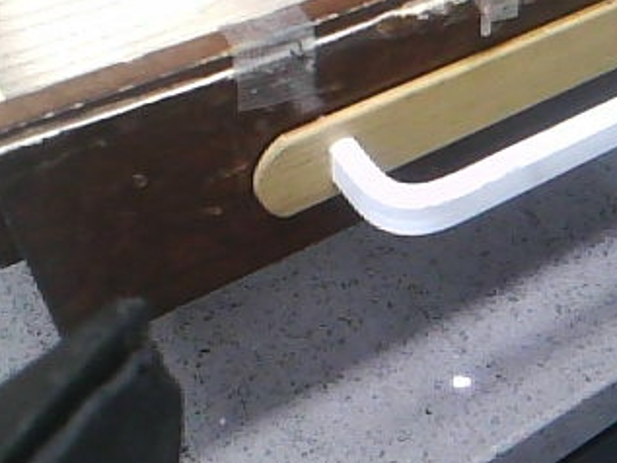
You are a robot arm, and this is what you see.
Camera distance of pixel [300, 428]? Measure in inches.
14.2
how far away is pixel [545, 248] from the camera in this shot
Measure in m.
0.403
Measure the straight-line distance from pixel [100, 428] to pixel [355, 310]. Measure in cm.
30.2
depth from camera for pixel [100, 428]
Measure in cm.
9.3
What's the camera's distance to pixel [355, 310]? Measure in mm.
392
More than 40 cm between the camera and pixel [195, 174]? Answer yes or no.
No.
